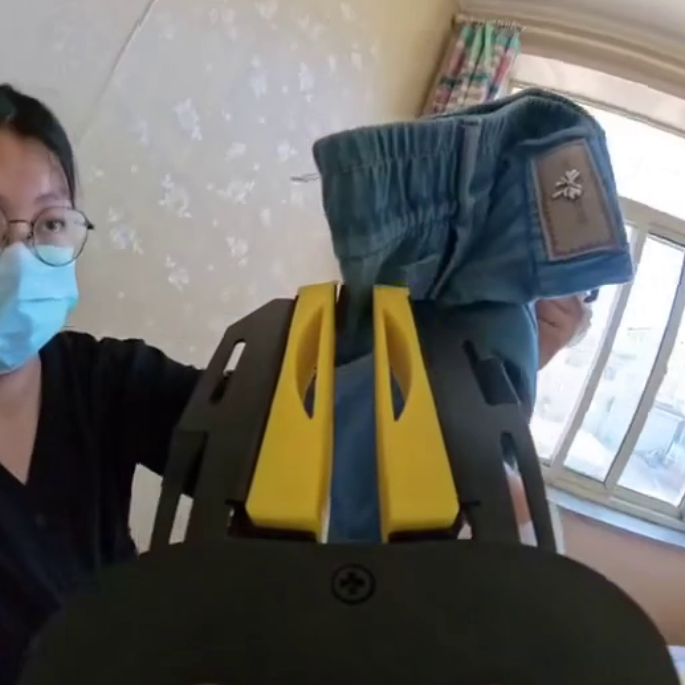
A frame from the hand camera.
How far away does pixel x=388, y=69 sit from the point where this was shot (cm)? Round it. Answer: 97cm
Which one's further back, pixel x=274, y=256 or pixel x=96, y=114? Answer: pixel x=274, y=256
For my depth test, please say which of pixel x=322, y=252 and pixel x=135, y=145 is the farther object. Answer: pixel x=322, y=252
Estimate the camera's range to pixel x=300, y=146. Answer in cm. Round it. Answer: 81cm
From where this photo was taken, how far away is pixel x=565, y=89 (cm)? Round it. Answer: 124cm
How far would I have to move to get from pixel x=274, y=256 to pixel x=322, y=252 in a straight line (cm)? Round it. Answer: 23cm
